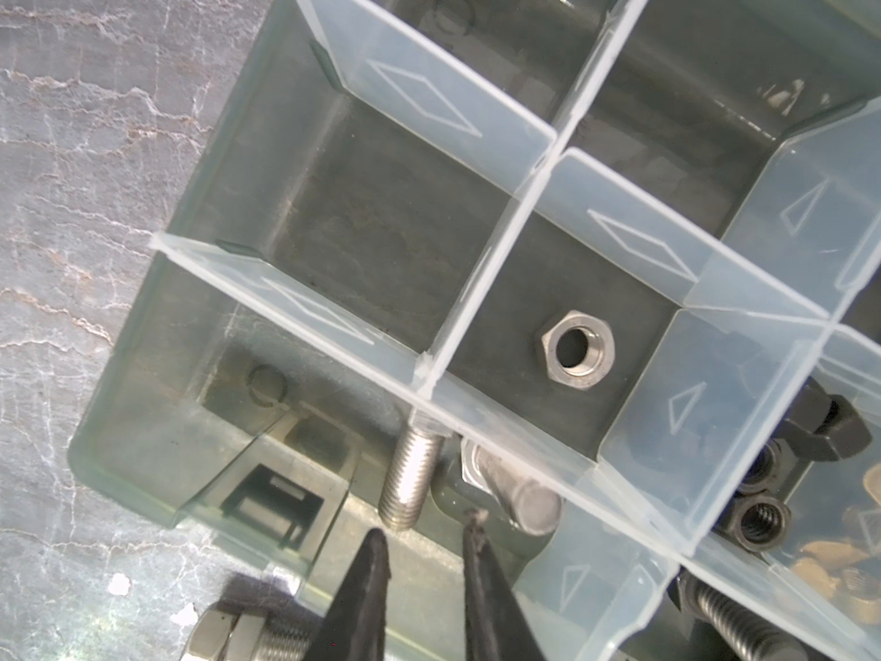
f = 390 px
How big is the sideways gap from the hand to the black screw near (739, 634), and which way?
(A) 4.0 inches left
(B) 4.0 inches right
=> (B)
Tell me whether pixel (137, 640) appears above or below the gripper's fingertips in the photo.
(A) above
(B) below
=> (B)
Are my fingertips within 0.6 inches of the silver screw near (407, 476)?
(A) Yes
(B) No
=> (B)
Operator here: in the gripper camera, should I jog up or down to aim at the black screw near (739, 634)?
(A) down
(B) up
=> (A)
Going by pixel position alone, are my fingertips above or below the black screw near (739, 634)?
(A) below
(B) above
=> (B)
